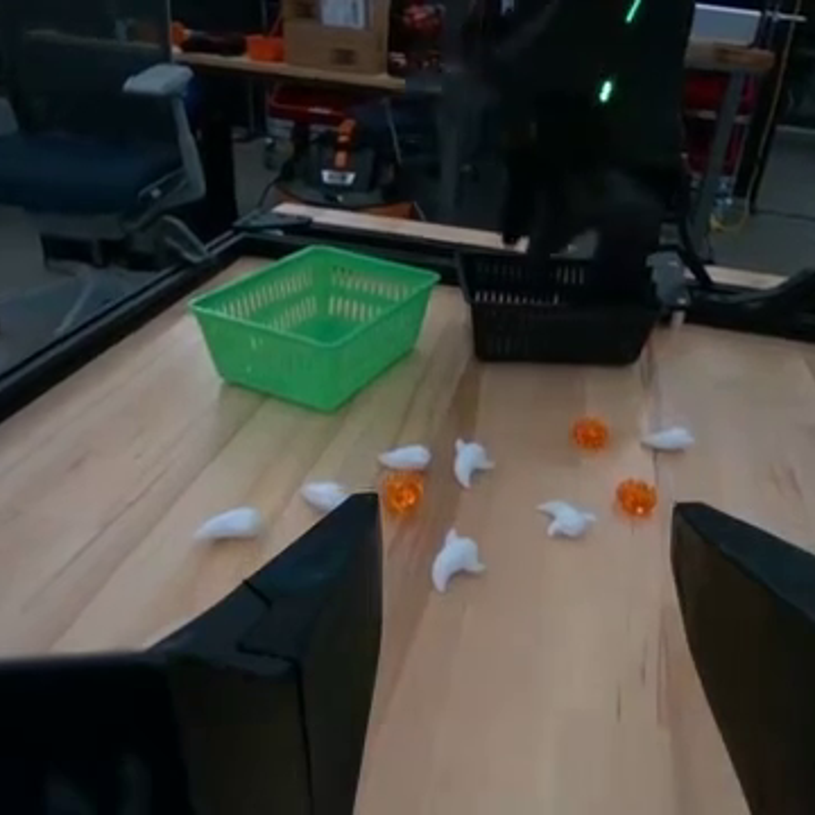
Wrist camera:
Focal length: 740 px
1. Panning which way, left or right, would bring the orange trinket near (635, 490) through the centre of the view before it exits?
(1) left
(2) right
(2)
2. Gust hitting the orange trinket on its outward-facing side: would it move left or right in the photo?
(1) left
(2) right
(1)
